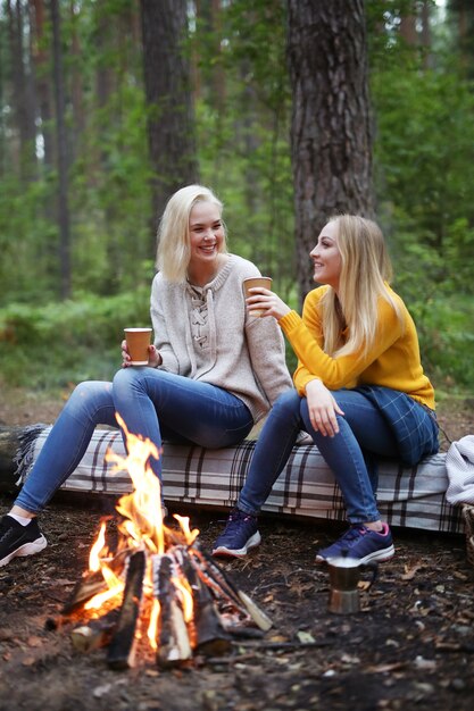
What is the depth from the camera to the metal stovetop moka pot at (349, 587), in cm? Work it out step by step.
Edge pixels: (352, 567), (352, 614)
Physical span across the line of sight: about 17.6 cm
Span in the image = 614 - 567 = 47 px
Focal length: about 730 px
Depth = focal length * physical span / span in the image = 730 * 17.6 / 47 = 273.4 cm
